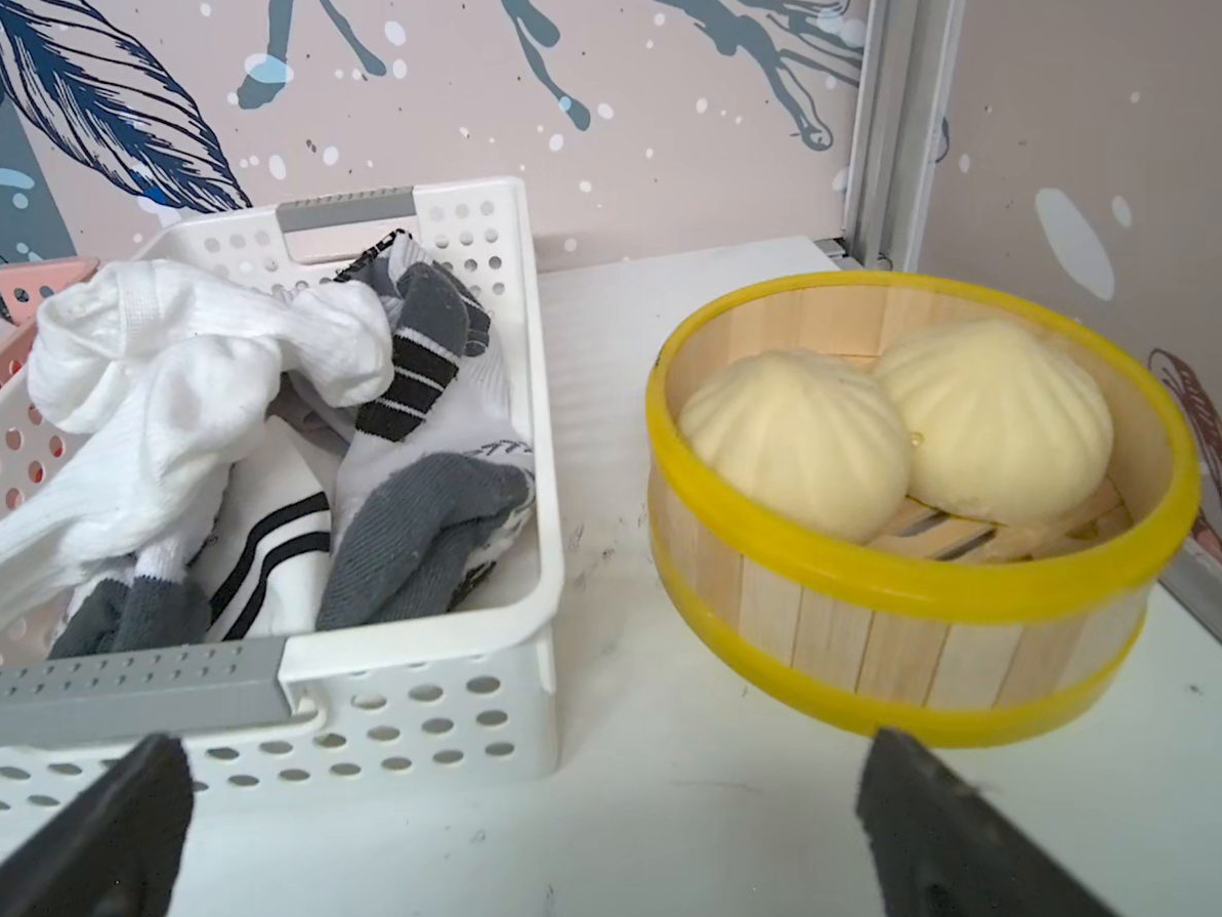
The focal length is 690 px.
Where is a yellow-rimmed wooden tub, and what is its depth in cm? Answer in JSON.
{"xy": [958, 630], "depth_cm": 17.7}
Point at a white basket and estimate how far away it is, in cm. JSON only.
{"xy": [418, 703], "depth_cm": 17.8}
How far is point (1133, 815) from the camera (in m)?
0.18
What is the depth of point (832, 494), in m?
0.20
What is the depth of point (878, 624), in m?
0.18
